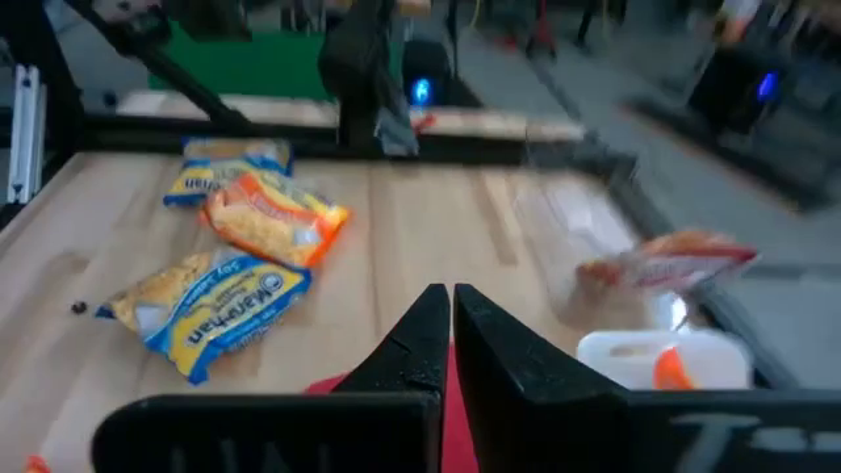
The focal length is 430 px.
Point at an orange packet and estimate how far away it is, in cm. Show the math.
Pixel: (260, 221)
Endpoints: (210, 197), (331, 244)
Apparent size = sqrt((331 - 210)^2 + (244 - 197)^2) = 130 px
Actual size ≈ 13.3 cm
Depth = focal length * actual size / apparent size = 430 * 13.3 / 130 = 44.0 cm
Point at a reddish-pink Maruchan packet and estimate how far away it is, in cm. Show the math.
Pixel: (678, 260)
Endpoints: (659, 238), (677, 289)
Apparent size = sqrt((677 - 659)^2 + (289 - 238)^2) = 54 px
Actual size ≈ 4.8 cm
Depth = focal length * actual size / apparent size = 430 * 4.8 / 54 = 38.2 cm
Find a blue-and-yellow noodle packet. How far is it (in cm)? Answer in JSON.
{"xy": [205, 306], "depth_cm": 34.9}
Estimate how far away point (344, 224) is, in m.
0.501
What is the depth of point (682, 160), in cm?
274.7
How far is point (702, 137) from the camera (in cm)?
307.2
